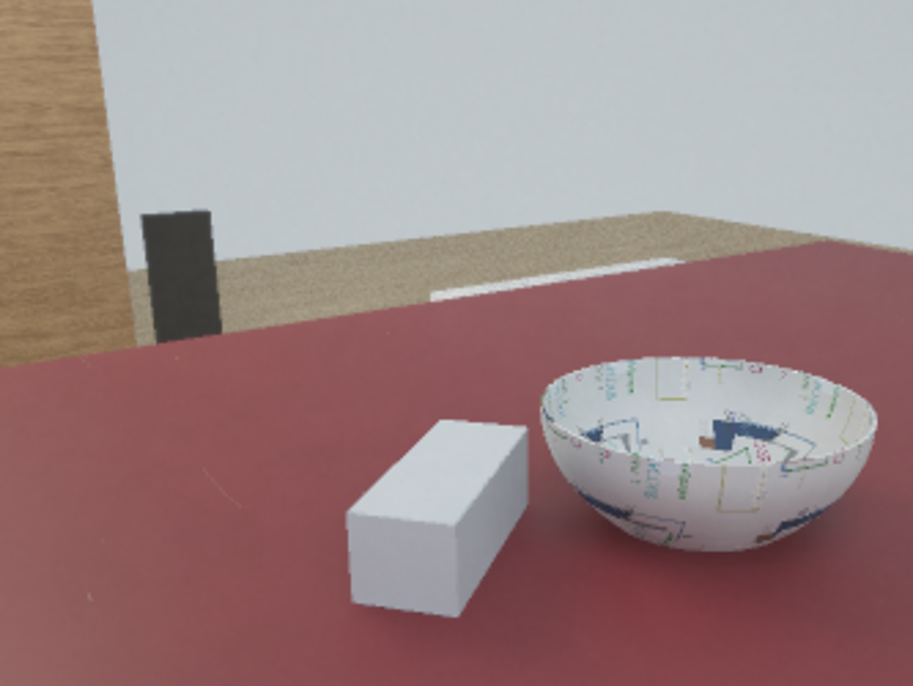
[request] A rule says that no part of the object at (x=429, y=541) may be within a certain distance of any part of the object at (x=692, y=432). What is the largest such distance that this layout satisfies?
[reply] 0.3 inches
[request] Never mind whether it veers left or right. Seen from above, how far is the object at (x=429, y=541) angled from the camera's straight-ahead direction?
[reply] 19 degrees
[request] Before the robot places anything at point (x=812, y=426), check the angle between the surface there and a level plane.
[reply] 64 degrees
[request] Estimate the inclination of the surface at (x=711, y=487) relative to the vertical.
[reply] 11 degrees
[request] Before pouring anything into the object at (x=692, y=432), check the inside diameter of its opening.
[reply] 6.6 inches
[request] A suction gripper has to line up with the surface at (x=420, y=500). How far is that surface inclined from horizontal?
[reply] 0 degrees
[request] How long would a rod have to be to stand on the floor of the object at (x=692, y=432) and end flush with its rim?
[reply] 2.3 inches
